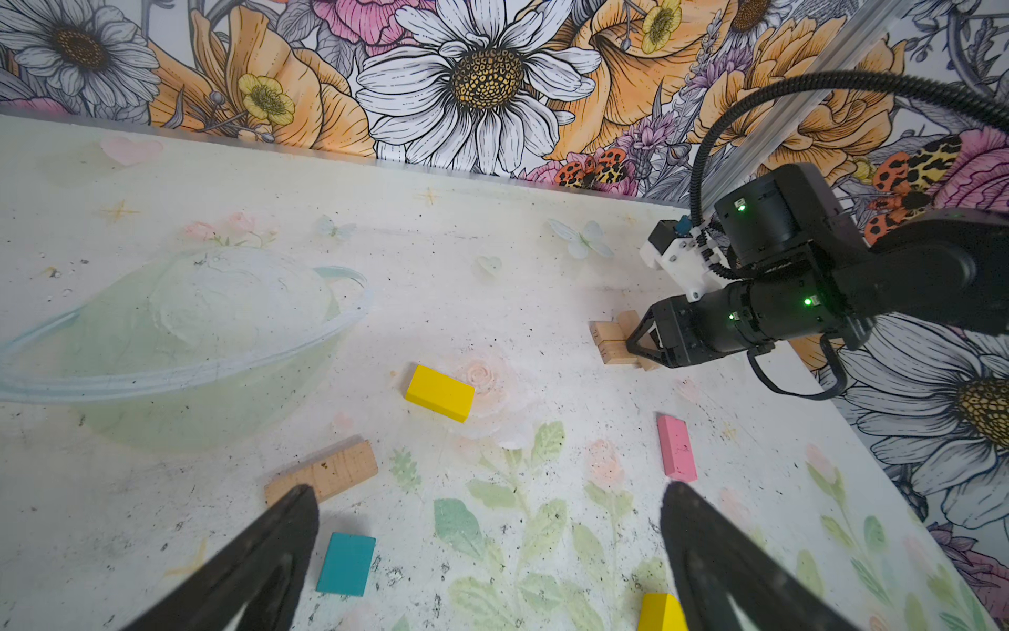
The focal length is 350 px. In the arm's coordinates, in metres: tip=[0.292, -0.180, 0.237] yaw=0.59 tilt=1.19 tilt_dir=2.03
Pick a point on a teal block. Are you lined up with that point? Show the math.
Teal block: pixel (348, 553)
Spot straight below the gripper: (391, 583)
Offset right in the picture: about -0.034 m
Offset up in the picture: about 0.013 m
Picture right, in the arm's axes = (cos(yaw), sin(yaw)) = (cos(0.59), sin(0.59)) = (0.831, 0.556)
Picture up, in the arm's axes = (-sin(yaw), cos(yaw)) = (-0.556, 0.831)
Move = offset right * picture right + offset up * picture up = -0.034 * (0.831, 0.556) + 0.013 * (-0.556, 0.831) = (-0.035, -0.008) m
Target = tip + move = (0.292, -0.180) + (-0.035, -0.008) = (0.257, -0.188) m
Distance to move = sqrt((-0.035)^2 + (-0.008)^2) = 0.036 m
Lined up (within 0.02 m)? 0.036 >= 0.02, so no
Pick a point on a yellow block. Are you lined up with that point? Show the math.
Yellow block: pixel (436, 390)
Spot straight below the gripper: (391, 583)
Offset right in the picture: about 0.016 m
Offset up in the picture: about 0.136 m
Picture right, in the arm's axes = (cos(yaw), sin(yaw)) = (cos(0.59), sin(0.59)) = (0.831, 0.556)
Picture up, in the arm's axes = (-sin(yaw), cos(yaw)) = (-0.556, 0.831)
Move = offset right * picture right + offset up * picture up = 0.016 * (0.831, 0.556) + 0.136 * (-0.556, 0.831) = (-0.062, 0.122) m
Target = tip + move = (0.292, -0.180) + (-0.062, 0.122) = (0.230, -0.058) m
Distance to move = sqrt((-0.062)^2 + 0.122^2) = 0.137 m
Lined up (within 0.02 m)? 0.137 >= 0.02, so no
